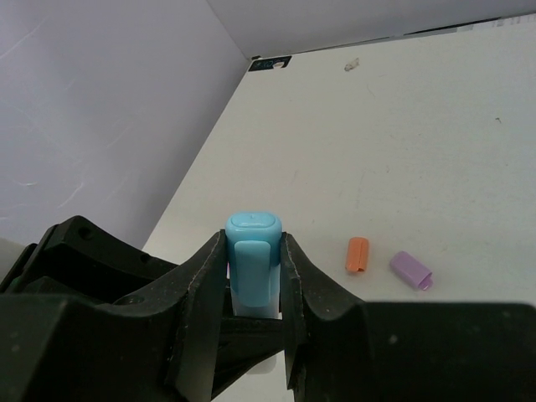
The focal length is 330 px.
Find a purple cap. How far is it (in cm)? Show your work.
Position in the image: (406, 267)
Opposite edges: (405, 281), (419, 262)
Size in pixels = √((419 − 405)² + (281 − 262)²) = 24 px
Real size ≈ 2.5 cm
Depth = focal length × real size ÷ size in pixels = 330 × 2.5 ÷ 24 = 34.4 cm
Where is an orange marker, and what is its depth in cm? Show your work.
Position in the image: (358, 244)
Opposite edges: (355, 271), (359, 237)
Size in pixels = √((359 − 355)² + (271 − 237)²) = 34 px
Real size ≈ 4.2 cm
Depth = focal length × real size ÷ size in pixels = 330 × 4.2 ÷ 34 = 40.8 cm
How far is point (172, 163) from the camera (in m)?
0.693
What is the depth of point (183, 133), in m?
0.701
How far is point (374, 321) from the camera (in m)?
0.032
